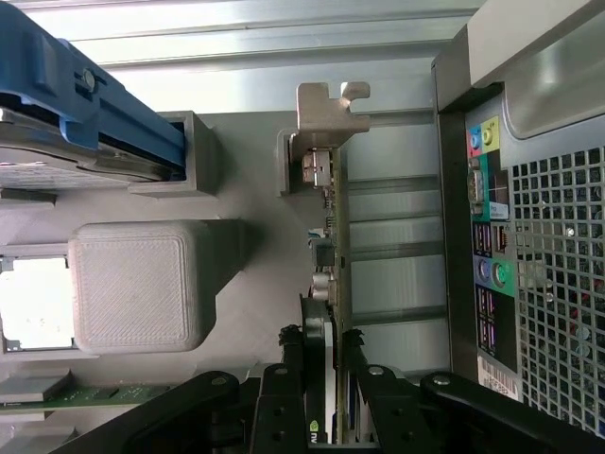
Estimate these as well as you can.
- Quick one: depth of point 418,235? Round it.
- It's about 23 cm away.
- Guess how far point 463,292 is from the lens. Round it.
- Maybe 21 cm.
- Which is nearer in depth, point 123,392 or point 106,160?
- Should be point 106,160.
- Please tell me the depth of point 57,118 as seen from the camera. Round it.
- About 9 cm.
